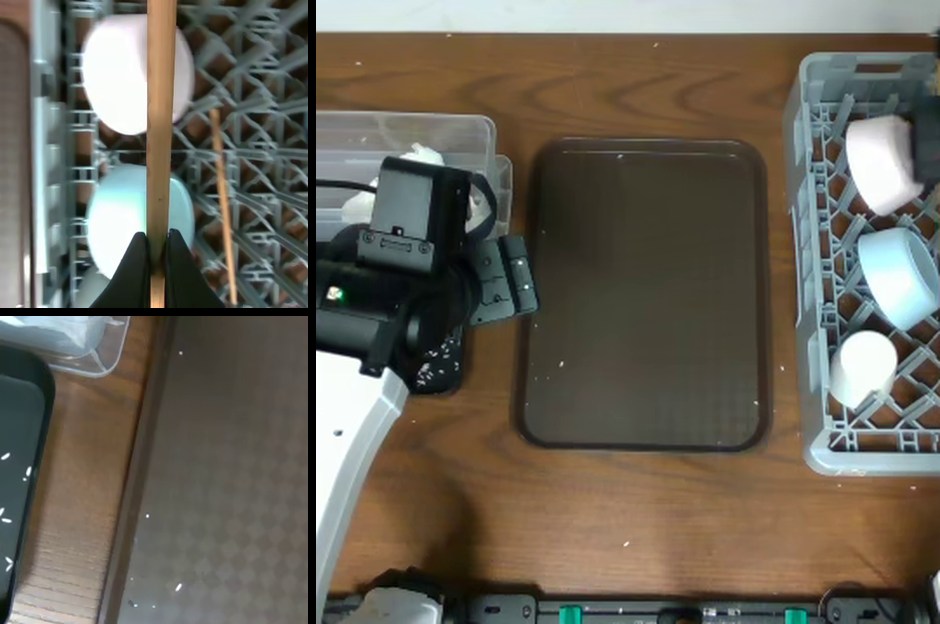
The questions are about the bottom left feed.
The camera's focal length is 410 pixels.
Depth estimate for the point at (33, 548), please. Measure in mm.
Depth: 286 millimeters.
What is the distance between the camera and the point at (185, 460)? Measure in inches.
I'd say 12.1 inches.
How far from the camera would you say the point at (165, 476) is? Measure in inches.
It's 12.0 inches away.
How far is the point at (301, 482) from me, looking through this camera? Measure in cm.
Maybe 32.2 centimeters.
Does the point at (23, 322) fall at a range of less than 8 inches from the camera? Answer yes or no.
no
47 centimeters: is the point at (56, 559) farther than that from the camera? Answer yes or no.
no
